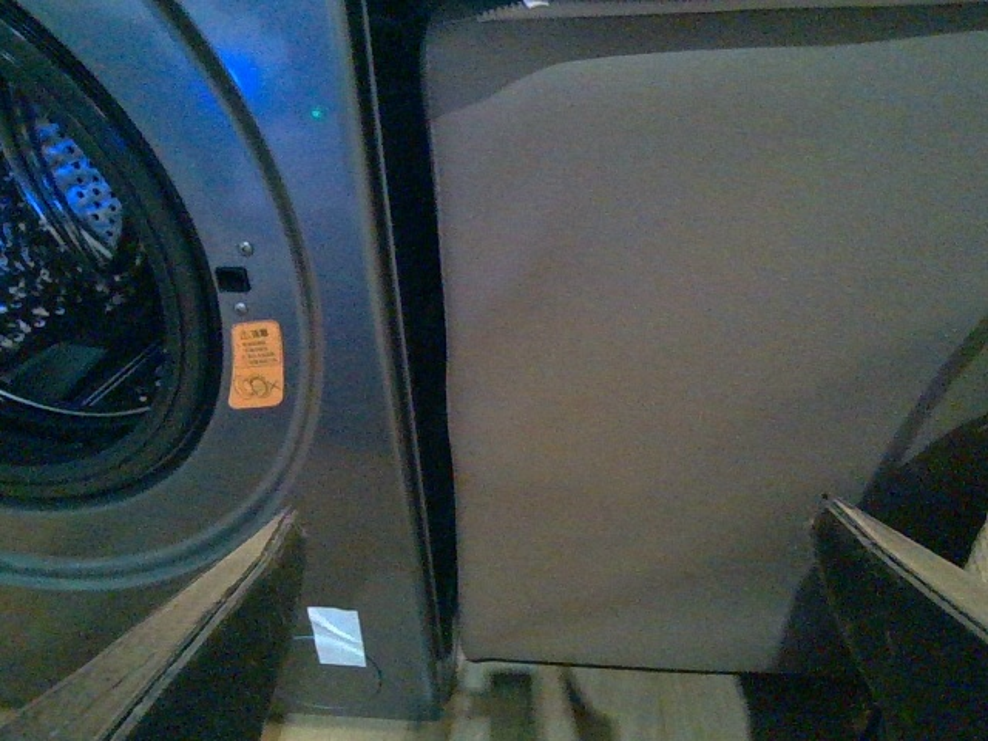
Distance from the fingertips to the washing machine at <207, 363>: 33.7 cm.
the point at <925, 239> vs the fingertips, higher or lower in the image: Higher.
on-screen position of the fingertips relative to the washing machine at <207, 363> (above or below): Below.
